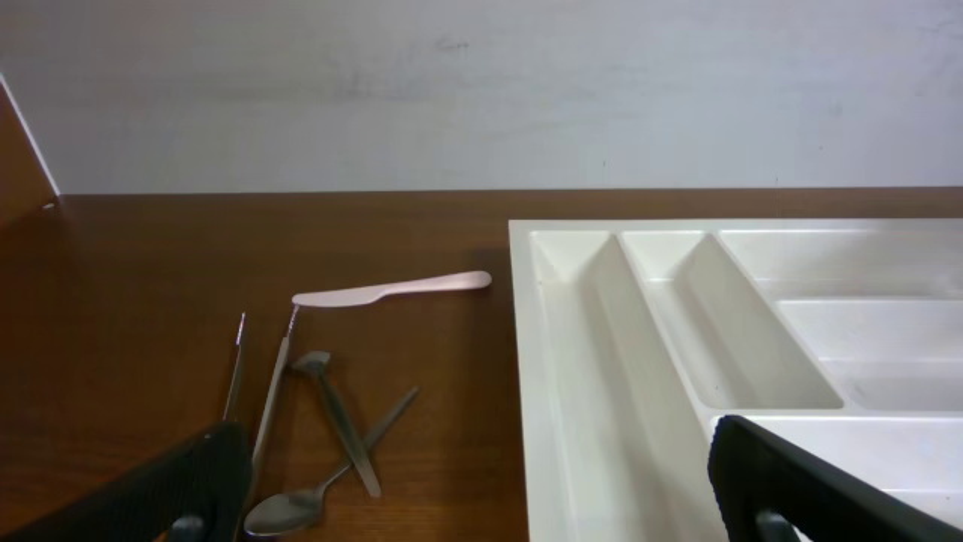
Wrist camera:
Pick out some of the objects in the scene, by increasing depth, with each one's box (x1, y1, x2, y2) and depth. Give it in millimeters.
- metal spoon: [244, 387, 420, 537], 258 mm
- thin metal utensil: [248, 304, 299, 500], 291 mm
- white cutlery tray: [510, 220, 963, 542], 347 mm
- thin metal utensil: [292, 351, 381, 497], 354 mm
- pink plastic knife: [292, 271, 492, 307], 444 mm

